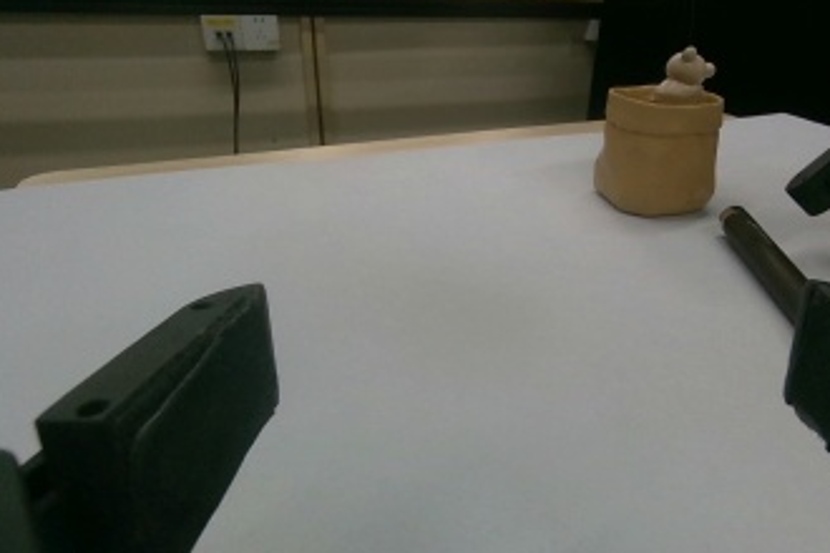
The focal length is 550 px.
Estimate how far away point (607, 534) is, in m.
0.168
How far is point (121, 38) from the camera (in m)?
1.199
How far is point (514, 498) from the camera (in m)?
0.178
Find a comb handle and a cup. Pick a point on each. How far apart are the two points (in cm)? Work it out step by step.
Comb handle: pixel (758, 252), depth ≈ 30.6 cm
Cup: pixel (660, 149), depth ≈ 35.3 cm
Offset in the image plane ≈ 7.9 cm
Depth offset = 35.3 - 30.6 = 4.7 cm
Total distance = √(offset in the image plane² + depth offset²) = √(7.9² + 4.7²) = 9.2 cm
